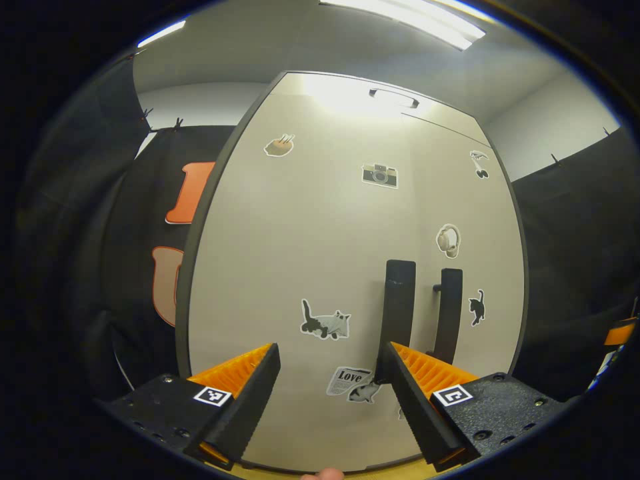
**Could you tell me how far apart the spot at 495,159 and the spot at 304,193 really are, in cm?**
The Euclidean distance from the spot at 495,159 to the spot at 304,193 measures 43.4 cm.

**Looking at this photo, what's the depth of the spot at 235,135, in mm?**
Looking through the camera, the spot at 235,135 is about 266 mm away.

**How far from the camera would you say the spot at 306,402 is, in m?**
The estimated depth of the spot at 306,402 from the camera is 0.166 m.

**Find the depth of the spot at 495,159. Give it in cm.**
The z-distance from the camera to the spot at 495,159 is 31.9 cm.

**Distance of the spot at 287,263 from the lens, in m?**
In this image, the depth of the spot at 287,263 is roughly 0.218 m.

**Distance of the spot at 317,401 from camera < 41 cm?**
Yes.

